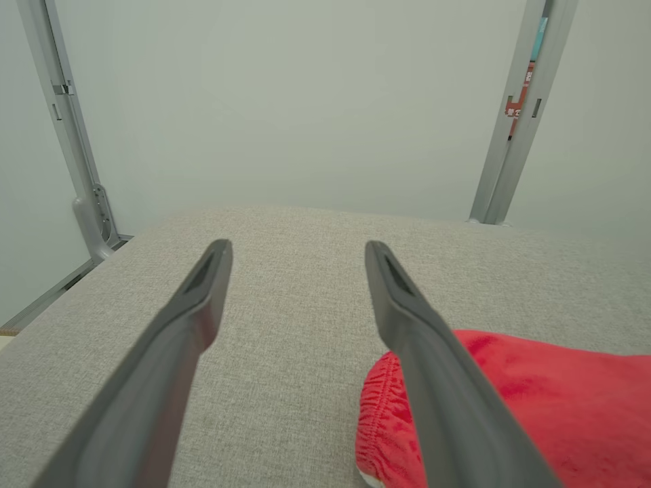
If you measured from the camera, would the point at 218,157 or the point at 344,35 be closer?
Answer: the point at 344,35
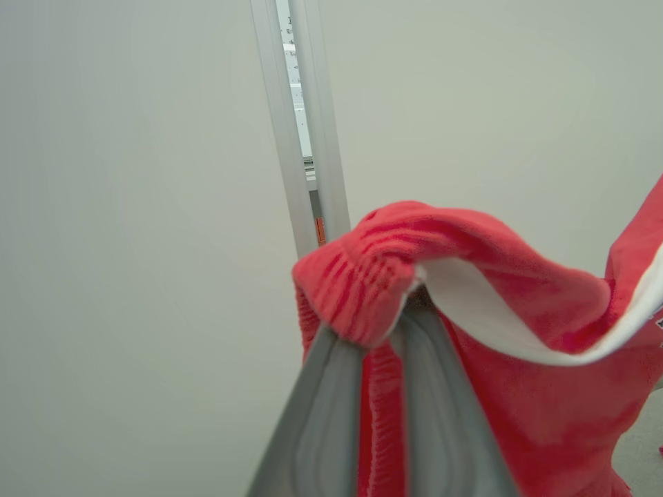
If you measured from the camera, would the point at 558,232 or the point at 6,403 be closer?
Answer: the point at 6,403
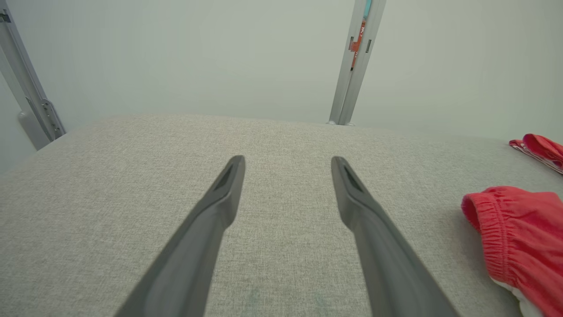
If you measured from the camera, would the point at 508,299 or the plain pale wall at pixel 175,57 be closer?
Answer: the point at 508,299
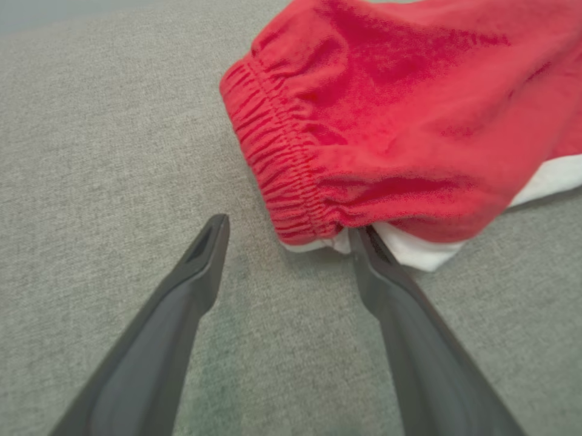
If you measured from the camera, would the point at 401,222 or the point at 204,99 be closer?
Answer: the point at 401,222
